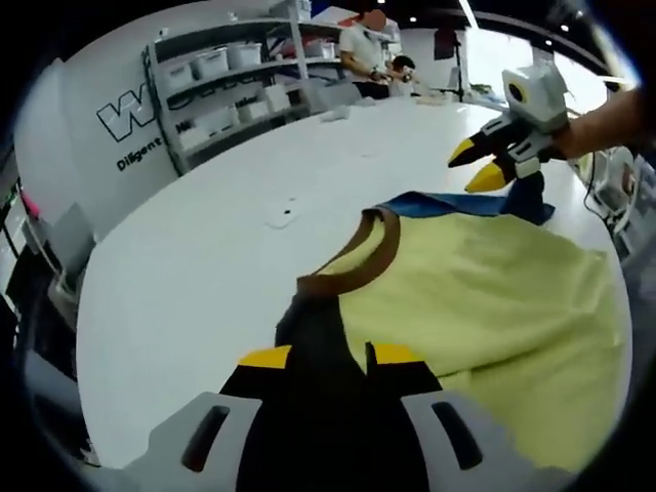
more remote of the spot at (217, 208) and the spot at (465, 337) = spot at (217, 208)
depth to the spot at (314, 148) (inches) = 20.4
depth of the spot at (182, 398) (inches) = 4.9
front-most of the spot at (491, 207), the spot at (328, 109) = spot at (491, 207)
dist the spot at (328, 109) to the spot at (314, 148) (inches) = 31.7
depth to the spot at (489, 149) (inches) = 7.9
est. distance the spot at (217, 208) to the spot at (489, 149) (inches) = 17.3
